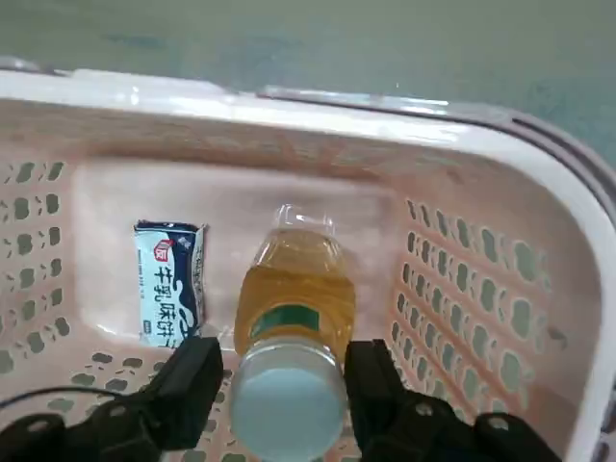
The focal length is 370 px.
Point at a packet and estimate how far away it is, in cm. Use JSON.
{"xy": [170, 281], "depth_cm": 25.6}
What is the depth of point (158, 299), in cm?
25.9
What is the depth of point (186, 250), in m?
0.26
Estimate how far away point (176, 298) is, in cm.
25.8
